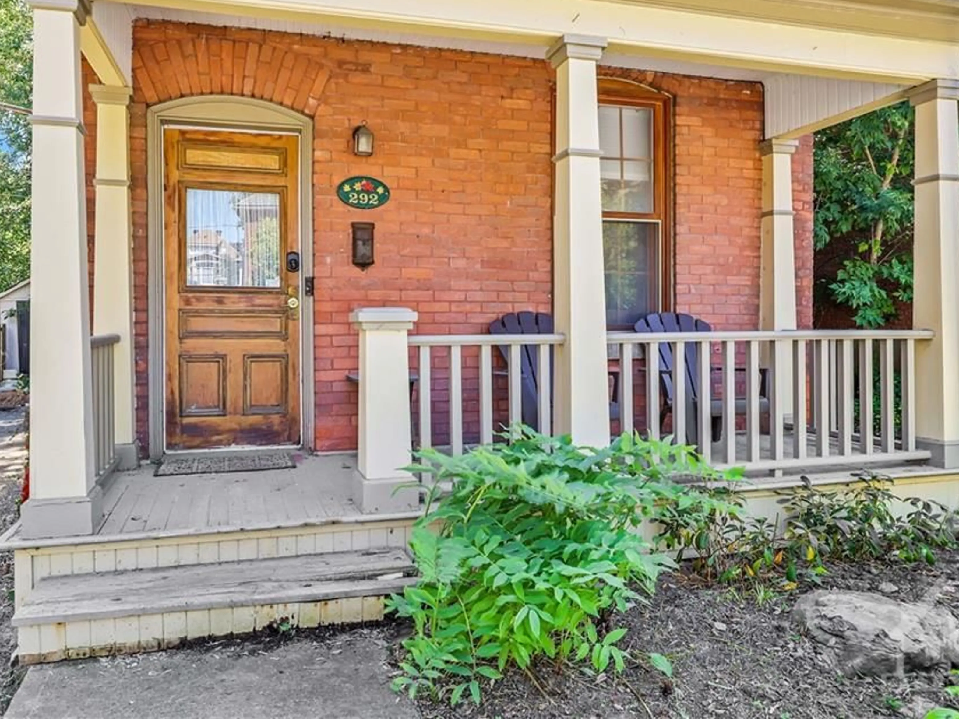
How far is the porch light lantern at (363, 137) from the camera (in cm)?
402.7
